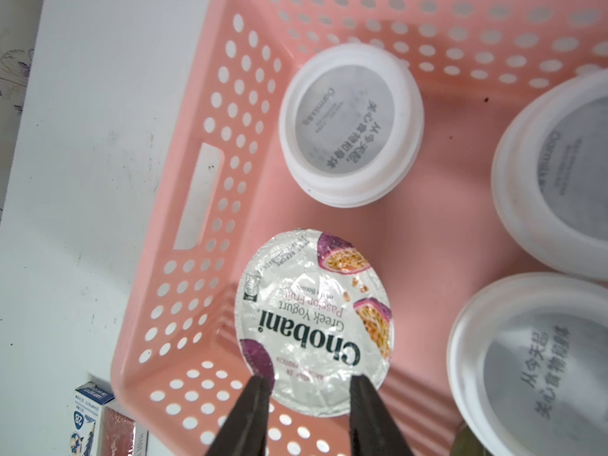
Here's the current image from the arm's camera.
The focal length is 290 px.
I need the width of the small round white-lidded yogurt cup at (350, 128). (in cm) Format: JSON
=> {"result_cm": 7.0}
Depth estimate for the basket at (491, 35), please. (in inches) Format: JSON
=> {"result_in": 5.7}
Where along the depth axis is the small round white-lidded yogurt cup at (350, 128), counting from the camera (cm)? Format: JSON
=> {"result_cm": 14.1}
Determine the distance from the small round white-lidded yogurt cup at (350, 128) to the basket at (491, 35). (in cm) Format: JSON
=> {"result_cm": 8.4}
